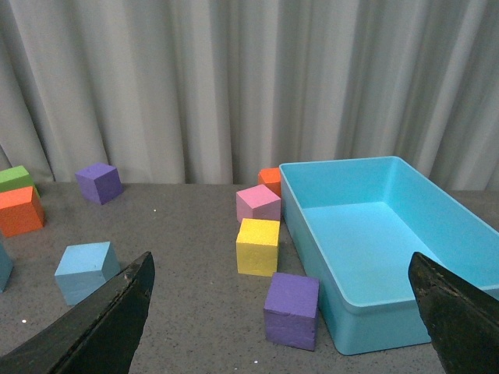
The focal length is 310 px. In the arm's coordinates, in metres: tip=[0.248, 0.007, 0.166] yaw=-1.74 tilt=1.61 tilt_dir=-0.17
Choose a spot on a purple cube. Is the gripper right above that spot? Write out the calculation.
Purple cube: at (291, 309)
Where the gripper would land: below the picture
Error right in the picture ~ 0.032 m
Error up in the picture ~ 0.165 m
Picture right, in the arm's axes = (cos(yaw), sin(yaw)) = (cos(-1.74), sin(-1.74)) = (-0.168, -0.986)
Picture up, in the arm's axes = (-sin(yaw), cos(yaw)) = (0.986, -0.168)
Move = error right * picture right + error up * picture up = 0.032 * (-0.168, -0.986) + 0.165 * (0.986, -0.168) = (0.157, -0.059) m
New position = tip + move = (0.248, 0.007) + (0.157, -0.059) = (0.405, -0.052) m
Length of the move = sqrt(0.157**2 + (-0.059)**2) = 0.168 m
Lined up (within 0.02 m)? 0.168 >= 0.02, so no
